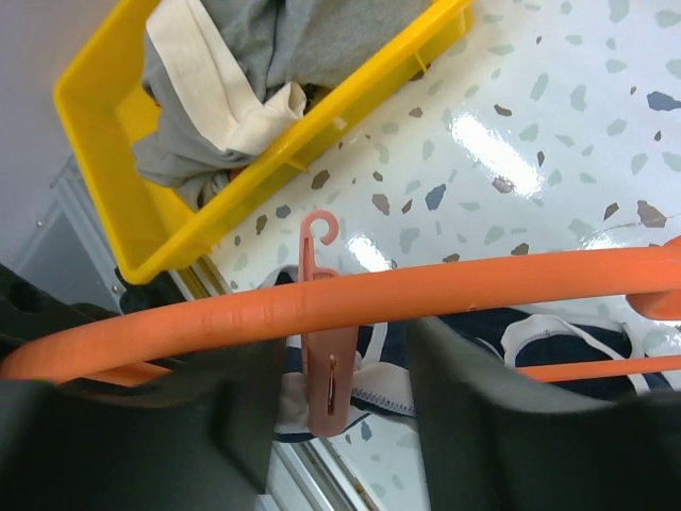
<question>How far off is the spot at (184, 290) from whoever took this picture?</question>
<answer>Approx. 42.1 cm</answer>
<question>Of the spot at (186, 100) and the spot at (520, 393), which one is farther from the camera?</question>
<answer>The spot at (186, 100)</answer>
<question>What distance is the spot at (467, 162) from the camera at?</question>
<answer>Approx. 31.3 cm</answer>
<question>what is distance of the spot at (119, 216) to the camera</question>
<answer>Approx. 39.7 cm</answer>
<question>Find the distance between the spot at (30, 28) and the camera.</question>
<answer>Approx. 38.5 cm</answer>
